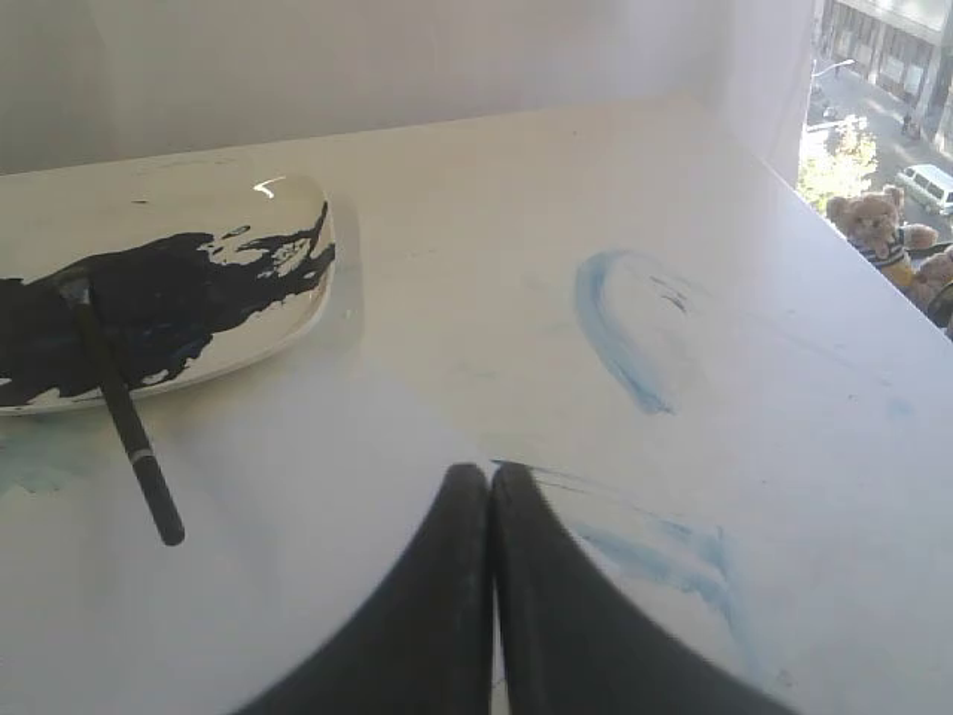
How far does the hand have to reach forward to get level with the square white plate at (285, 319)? 299 mm
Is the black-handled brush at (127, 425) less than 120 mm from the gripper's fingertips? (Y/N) N
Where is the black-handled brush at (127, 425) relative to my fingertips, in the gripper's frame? Left 163 mm, then down 93 mm, then forward 211 mm
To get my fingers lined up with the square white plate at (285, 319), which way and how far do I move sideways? Left 107 mm
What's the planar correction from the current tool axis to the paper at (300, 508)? Left 75 mm, then down 112 mm
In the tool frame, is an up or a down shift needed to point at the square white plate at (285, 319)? Down
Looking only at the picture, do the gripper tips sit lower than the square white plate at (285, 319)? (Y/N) Y
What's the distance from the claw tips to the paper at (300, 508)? 216 mm
